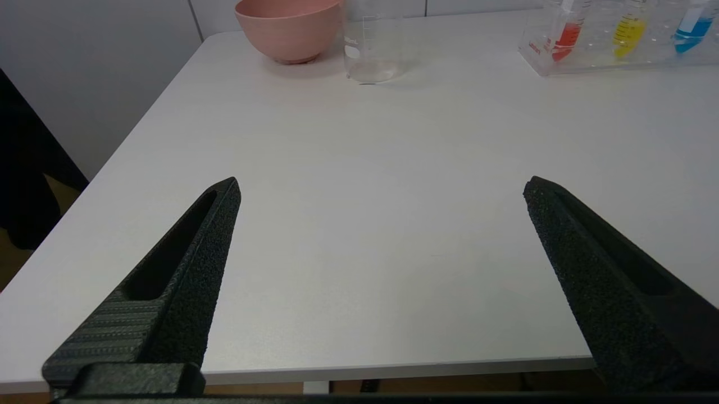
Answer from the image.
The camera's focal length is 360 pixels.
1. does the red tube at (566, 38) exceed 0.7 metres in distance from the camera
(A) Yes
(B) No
(B) No
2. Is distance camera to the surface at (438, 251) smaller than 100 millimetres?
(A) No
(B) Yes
(A) No
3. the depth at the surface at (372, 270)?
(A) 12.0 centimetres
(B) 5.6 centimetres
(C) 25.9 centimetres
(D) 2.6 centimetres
(C) 25.9 centimetres
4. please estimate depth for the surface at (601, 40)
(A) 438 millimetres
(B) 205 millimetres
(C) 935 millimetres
(A) 438 millimetres
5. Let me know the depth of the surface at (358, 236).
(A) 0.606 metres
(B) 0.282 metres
(B) 0.282 metres
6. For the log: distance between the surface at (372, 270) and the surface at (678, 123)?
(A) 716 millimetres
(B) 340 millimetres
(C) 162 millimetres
(B) 340 millimetres
